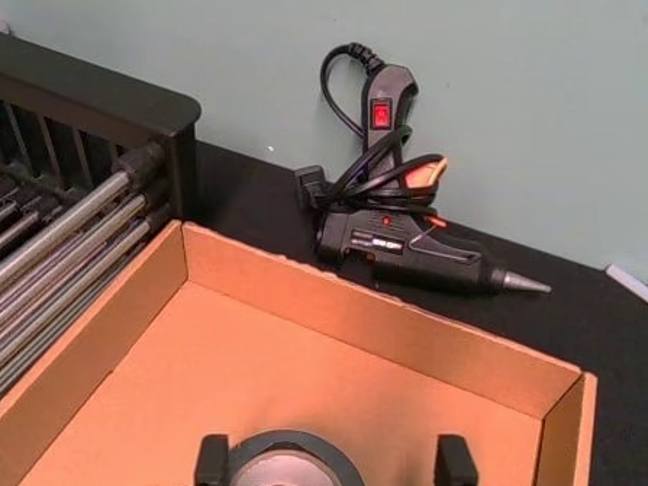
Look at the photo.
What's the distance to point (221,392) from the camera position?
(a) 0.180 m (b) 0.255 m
b
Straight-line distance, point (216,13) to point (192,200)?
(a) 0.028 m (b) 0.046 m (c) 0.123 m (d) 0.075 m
c
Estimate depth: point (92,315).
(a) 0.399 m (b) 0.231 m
b
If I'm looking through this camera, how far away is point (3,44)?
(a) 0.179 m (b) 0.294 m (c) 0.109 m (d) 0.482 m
b
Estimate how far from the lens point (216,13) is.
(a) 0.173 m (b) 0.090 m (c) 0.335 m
c
